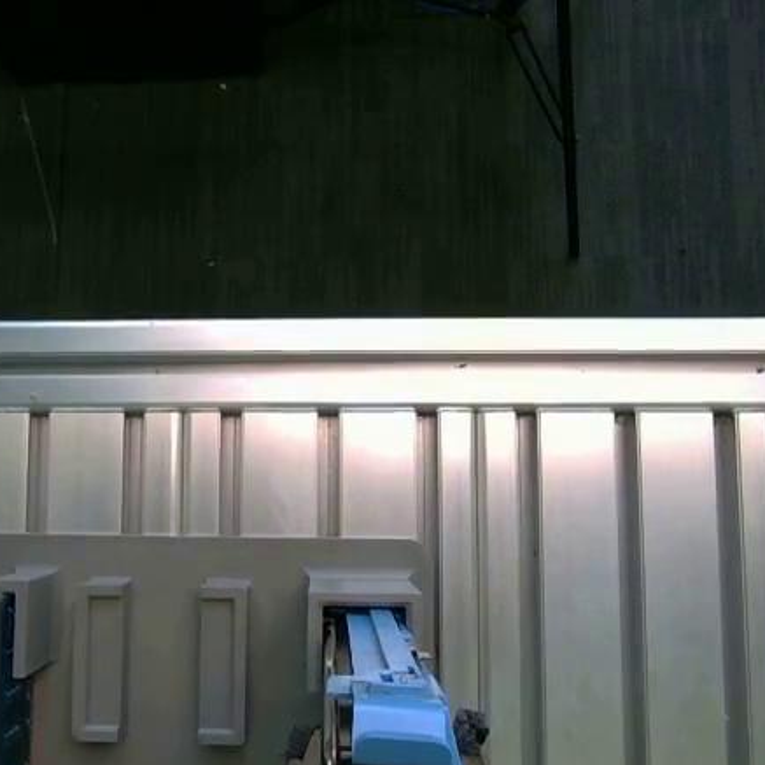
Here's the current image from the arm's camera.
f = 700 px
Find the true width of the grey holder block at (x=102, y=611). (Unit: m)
It's about 0.021 m across.
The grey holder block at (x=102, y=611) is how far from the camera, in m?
0.261 m, roughly.
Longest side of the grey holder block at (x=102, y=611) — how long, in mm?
Probably 61 mm.
